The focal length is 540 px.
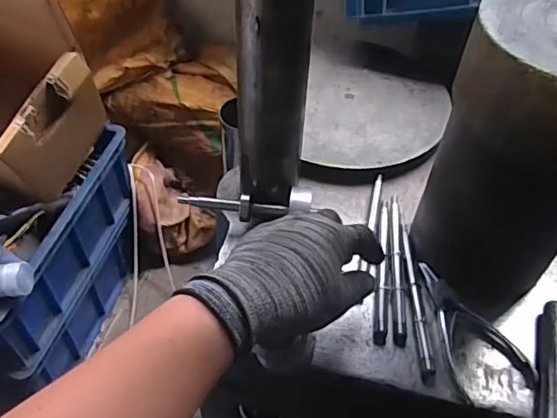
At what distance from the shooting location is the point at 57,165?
820 millimetres

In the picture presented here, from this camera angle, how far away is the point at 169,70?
105.0cm

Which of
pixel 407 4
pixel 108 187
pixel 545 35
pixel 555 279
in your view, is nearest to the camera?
pixel 545 35

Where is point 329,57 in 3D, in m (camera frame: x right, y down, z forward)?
(0.072, -0.213, 0.761)

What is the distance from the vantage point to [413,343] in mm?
492

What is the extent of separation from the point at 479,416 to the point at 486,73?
1.859ft

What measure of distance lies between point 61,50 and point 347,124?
416mm

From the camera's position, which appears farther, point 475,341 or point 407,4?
point 407,4

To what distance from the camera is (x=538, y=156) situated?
384mm

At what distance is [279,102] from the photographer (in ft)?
1.60

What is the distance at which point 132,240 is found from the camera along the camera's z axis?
1004 mm

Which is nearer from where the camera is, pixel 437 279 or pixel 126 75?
pixel 437 279

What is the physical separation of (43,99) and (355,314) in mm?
515

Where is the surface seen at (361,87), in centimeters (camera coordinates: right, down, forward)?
(11.0, -16.1, 72.0)

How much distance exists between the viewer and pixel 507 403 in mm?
461

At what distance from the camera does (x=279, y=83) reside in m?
0.47

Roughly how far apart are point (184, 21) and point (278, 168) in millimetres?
727

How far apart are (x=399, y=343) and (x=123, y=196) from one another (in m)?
0.64

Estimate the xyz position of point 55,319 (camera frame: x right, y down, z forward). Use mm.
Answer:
(-349, 173, 823)

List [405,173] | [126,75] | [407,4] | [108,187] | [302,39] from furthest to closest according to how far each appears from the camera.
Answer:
[126,75] > [108,187] > [407,4] > [405,173] > [302,39]

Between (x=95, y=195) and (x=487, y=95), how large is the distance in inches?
26.15

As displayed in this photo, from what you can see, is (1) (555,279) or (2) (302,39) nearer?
(2) (302,39)

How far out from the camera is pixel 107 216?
0.94 meters
